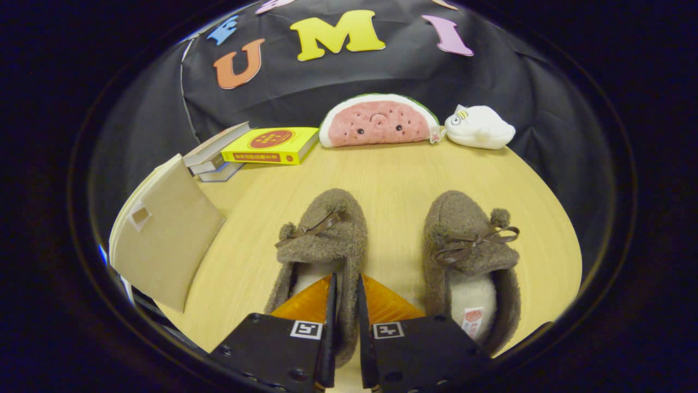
| depth order the spot at (x=476, y=179) vs the watermelon plush - farther | the watermelon plush |
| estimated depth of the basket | no basket in this image |
| white plush (x, y) | (x=480, y=128) |
| yellow book position in the image | (x=272, y=146) |
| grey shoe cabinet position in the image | no grey shoe cabinet in view |
